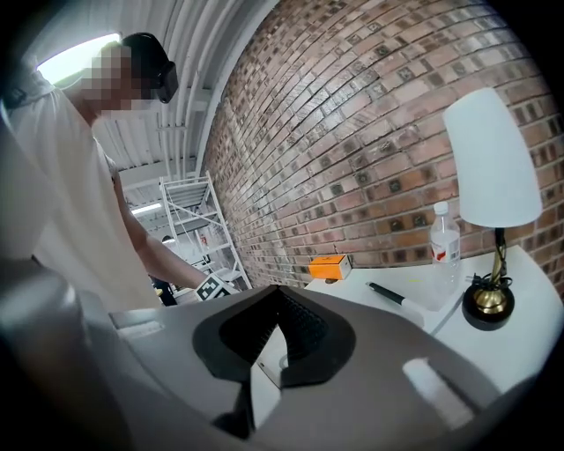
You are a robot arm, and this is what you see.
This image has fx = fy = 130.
Judging by eye, the point at 382,258 is 42.6 centimetres from the camera.
In this image, the depth of the point at 355,243 is roughly 50.2 centimetres.
Relative to the camera, the point at 360,235 sits at a depth of 47.8 centimetres.
The depth of the point at 367,261 is 47.2 centimetres.
Of the point at 386,124 and the point at 382,247, the one nearer the lens is the point at 386,124.
The point at 382,145 appears at a camera distance of 33.7 centimetres.
The direct distance between the point at 355,243 and the point at 382,258 works out to 11.9 centimetres.
